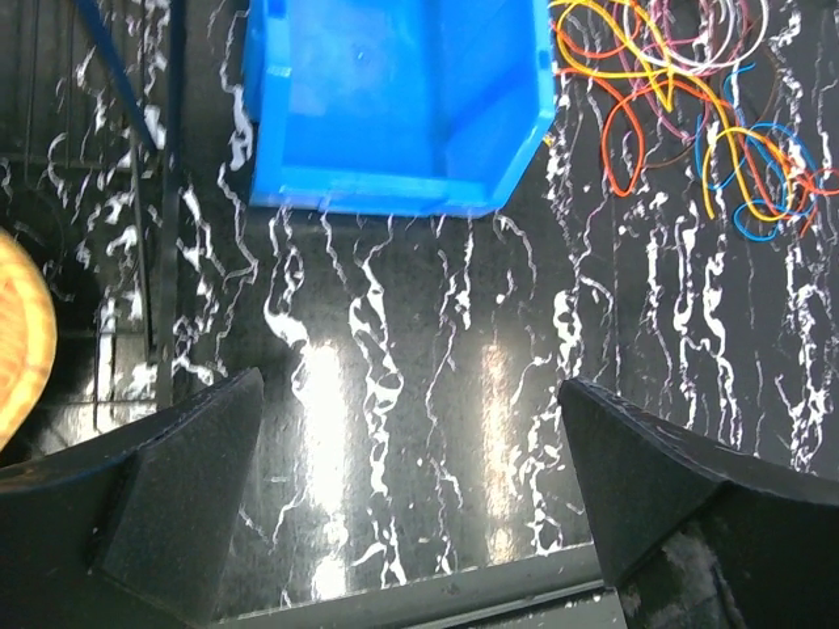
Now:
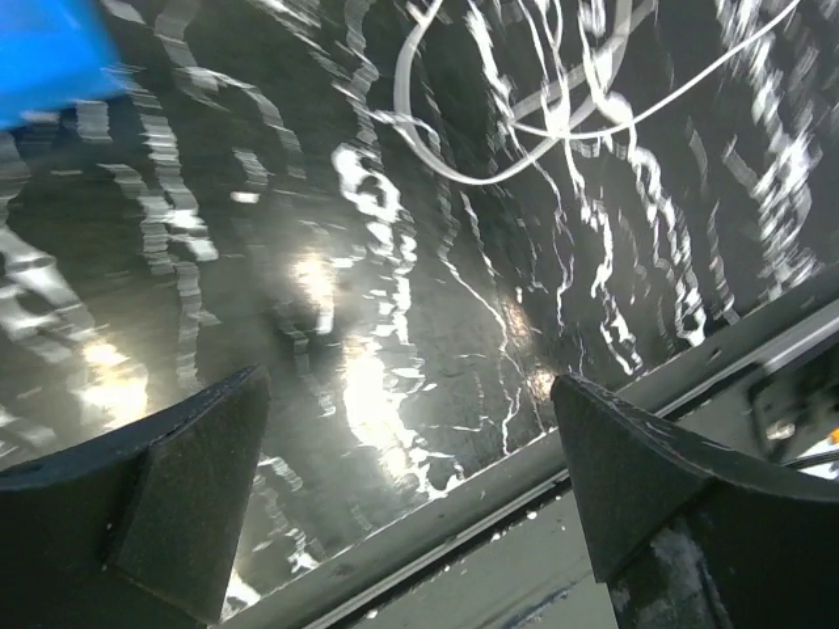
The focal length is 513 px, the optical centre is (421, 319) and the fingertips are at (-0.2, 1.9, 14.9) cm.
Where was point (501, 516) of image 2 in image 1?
[573, 592]
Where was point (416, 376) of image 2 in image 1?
[554, 456]
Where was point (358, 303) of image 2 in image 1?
[536, 391]
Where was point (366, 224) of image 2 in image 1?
[559, 344]
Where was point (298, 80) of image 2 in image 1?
[550, 243]
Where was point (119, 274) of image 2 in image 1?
[415, 317]
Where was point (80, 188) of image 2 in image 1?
[418, 258]
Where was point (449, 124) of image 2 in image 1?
[621, 300]
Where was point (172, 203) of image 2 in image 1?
[463, 286]
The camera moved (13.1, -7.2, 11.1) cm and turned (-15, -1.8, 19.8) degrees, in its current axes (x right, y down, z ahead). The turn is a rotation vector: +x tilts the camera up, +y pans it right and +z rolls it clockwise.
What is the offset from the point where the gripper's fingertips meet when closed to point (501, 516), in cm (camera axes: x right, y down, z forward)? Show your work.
Match in image 1: (573, 592)
Lens distortion: small
Corrected for the turn = (573, 592) rotated by (15, 1.8, -19.8) degrees = (633, 379)
Parallax in y = 379 - 516 = -137 px
Pixels from centre = 379 - 319 = 60 px
Depth = (focal length × move down - pixels from centre × move ahead) / parallax = (513 × (-7.2) - 60 × 11.1) / (-137) = (-3693.6 - 666) / (-137) = -4359.6 / (-137) = 31.8 cm
Right of the camera = (x - centre x) × depth / focal length = (501 - 421) × 31.8 / 513 = 5.0 cm
Down from the camera = (y - centre y) × depth / focal length = (516 - 319) × 31.8 / 513 = 12.2 cm
Offset = (right, down, depth) - fingertips = (5.0, 12.2, 31.8) - (-0.2, 1.9, 14.9) = (5.2, 10.3, 16.9) cm
Between the fingers? no
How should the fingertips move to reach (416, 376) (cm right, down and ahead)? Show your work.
Match in image 1: (554, 456)
Lens distortion: small
Corrected for the turn = (554, 456) rotated by (15, 1.8, -19.8) degrees = (583, 267)
Parallax in x = 583 - 416 = 167 px
Pixels from centre = 583 - 421 = 162 px
Depth = (focal length × move right - pixels from centre × move ahead) / parallax = (513 × 13.1 - 162 × 11.1) / 167 = (6720.3 - 1798.2) / 167 = 4922.1 / 167 = 29.5 cm
Right of the camera = (x - centre x) × depth / focal length = (416 - 421) × 29.5 / 513 = -0.3 cm
Down from the camera = (y - centre y) × depth / focal length = (376 - 319) × 29.5 / 513 = 3.3 cm
Offset = (right, down, depth) - fingertips = (-0.3, 3.3, 29.5) - (-0.2, 1.9, 14.9) = (-0.1, 1.4, 14.6) cm
Between the fingers? no
